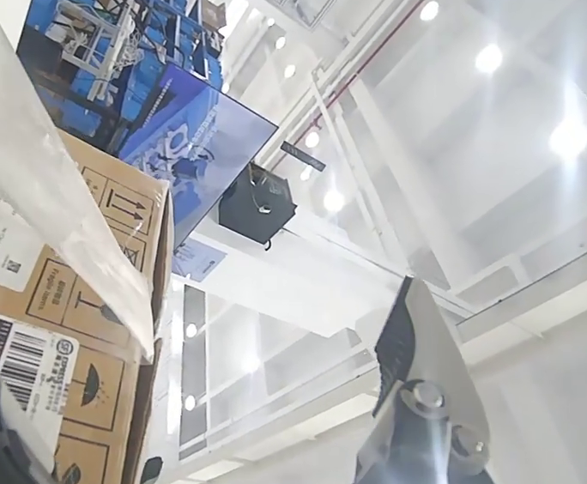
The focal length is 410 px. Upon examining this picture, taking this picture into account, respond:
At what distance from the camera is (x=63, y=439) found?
0.134 m

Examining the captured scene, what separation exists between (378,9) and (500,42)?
1.579 meters

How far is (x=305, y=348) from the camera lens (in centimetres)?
550.1

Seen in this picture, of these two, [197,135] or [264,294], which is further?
[264,294]

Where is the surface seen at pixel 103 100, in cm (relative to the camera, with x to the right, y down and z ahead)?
(-137.7, -105.2, 284.9)

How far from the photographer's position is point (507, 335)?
489.3cm

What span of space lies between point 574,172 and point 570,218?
440mm

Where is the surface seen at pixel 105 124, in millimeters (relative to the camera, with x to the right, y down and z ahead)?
(-1276, -822, 2662)

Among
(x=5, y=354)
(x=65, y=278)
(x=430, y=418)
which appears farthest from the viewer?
(x=65, y=278)

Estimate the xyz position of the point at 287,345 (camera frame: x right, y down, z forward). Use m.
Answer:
(-0.079, 1.354, 5.438)

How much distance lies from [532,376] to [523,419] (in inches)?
17.74

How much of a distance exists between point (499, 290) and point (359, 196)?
1.870 m

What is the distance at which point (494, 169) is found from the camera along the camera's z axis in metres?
4.959

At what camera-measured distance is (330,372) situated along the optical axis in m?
5.402

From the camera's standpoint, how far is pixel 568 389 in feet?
14.404

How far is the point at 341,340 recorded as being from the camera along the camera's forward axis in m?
5.556

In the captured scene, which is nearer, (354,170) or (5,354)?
(5,354)

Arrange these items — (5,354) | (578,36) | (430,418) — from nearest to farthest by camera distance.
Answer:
(430,418) < (5,354) < (578,36)

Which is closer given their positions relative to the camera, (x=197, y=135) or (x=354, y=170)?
(x=197, y=135)

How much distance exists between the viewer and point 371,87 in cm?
609.7

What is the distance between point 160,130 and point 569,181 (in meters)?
4.026

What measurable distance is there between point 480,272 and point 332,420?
7.989 feet

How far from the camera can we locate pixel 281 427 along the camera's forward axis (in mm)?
4927
